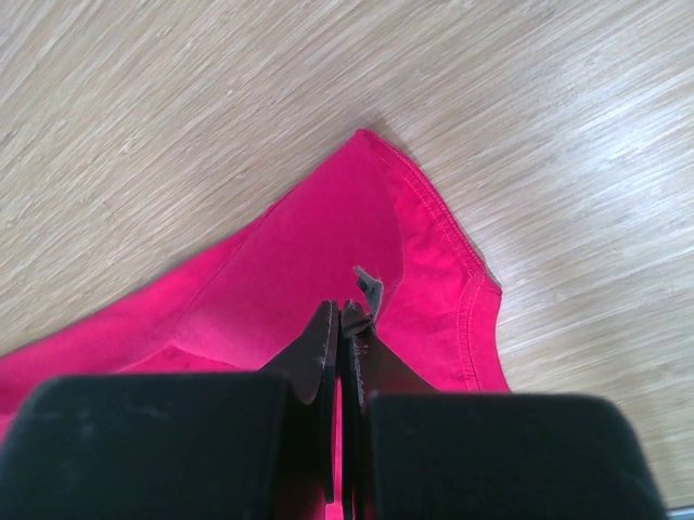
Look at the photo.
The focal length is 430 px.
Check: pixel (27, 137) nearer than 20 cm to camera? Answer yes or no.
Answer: no
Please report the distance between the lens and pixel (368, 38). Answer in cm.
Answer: 25.5 cm
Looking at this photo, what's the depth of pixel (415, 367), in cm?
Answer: 32.2 cm
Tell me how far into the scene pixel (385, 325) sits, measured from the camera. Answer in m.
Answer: 0.318 m
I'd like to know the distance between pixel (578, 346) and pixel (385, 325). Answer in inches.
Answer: 5.2 in
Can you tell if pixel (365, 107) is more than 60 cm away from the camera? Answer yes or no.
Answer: no
